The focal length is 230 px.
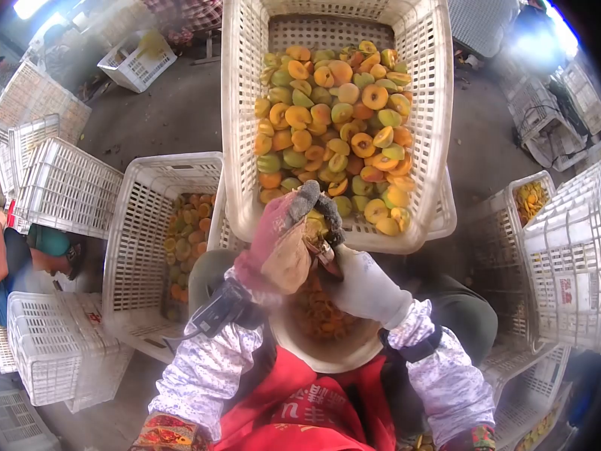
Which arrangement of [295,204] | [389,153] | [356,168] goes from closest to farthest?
[295,204], [389,153], [356,168]

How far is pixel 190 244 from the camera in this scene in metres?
0.675

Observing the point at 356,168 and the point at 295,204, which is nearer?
the point at 295,204

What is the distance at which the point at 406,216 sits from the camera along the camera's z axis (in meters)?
0.409

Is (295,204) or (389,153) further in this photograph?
(389,153)

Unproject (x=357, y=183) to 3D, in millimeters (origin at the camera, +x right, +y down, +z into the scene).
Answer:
(118, -87, 463)

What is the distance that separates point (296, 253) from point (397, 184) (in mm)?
266

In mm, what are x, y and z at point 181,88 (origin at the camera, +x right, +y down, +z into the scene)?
(-570, -697, 890)

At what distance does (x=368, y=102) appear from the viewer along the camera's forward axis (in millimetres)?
389

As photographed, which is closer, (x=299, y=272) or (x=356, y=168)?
(x=299, y=272)

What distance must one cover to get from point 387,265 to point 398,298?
47.5 cm

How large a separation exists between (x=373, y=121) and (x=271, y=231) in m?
0.358

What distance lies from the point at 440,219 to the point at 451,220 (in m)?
0.038

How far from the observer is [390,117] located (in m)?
0.374

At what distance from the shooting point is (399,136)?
1.293 feet

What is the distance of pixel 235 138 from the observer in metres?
0.343

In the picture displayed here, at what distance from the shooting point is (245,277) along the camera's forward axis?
0.825 feet

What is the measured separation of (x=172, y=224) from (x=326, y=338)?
643 mm

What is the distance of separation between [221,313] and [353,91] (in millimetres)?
436

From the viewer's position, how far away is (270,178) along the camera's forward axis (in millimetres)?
502

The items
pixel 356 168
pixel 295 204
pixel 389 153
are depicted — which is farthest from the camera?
pixel 356 168

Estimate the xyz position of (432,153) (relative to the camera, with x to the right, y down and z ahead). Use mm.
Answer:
(222, -122, 328)

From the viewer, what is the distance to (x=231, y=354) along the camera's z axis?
0.834 ft
